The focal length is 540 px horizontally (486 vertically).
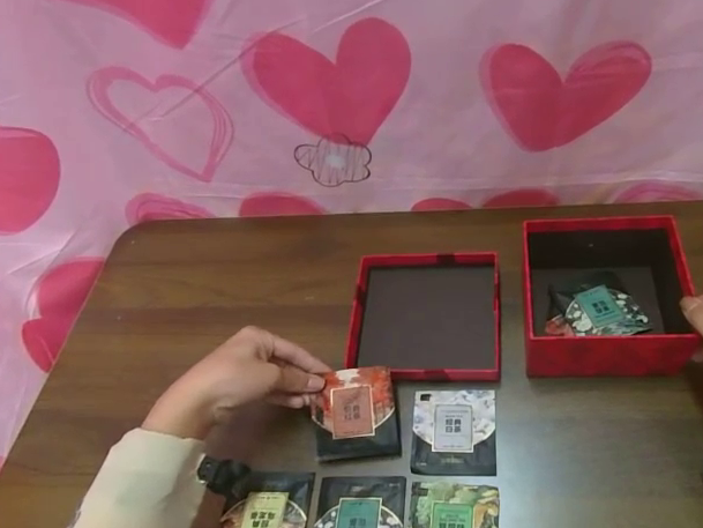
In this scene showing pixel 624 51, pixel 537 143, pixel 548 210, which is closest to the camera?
pixel 624 51

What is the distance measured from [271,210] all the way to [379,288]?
20.9cm

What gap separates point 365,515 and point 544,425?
7.28 inches

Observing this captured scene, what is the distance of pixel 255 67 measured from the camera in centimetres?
53.0

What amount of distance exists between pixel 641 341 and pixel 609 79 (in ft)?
0.89

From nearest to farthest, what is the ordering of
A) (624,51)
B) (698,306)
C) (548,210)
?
(698,306) < (624,51) < (548,210)

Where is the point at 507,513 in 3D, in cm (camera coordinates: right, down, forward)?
(13.4, 24.0, 43.9)

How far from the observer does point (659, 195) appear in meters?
0.59

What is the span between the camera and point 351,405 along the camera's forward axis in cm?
50.5

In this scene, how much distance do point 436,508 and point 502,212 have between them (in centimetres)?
37.9

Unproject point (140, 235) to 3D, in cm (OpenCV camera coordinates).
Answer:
(-27.7, -4.1, 78.2)

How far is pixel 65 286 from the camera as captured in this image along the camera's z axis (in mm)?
724

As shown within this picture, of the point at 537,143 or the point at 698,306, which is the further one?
the point at 537,143

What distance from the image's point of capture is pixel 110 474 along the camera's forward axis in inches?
15.98

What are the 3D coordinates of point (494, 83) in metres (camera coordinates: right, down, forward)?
(0.136, -0.190, 0.499)

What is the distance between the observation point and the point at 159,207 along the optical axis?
0.76 meters

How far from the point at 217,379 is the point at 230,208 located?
353 mm

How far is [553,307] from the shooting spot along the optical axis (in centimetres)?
54.2

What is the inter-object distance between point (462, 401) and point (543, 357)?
98mm

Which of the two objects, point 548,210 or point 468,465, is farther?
point 548,210

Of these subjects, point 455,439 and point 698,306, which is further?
point 455,439

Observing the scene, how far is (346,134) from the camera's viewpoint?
588 millimetres

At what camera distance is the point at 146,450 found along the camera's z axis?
1.345 feet
